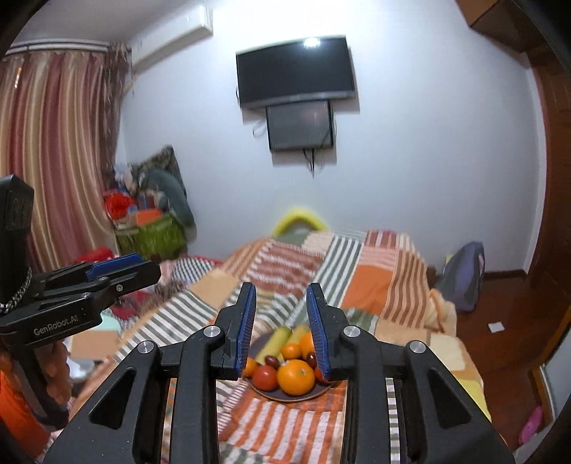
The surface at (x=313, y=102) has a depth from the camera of 1110 millimeters.
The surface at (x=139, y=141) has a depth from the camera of 1605 millimeters.
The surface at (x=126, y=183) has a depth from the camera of 1497 millimeters.
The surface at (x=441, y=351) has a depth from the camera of 321 millimeters.
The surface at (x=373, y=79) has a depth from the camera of 1011 millimeters.
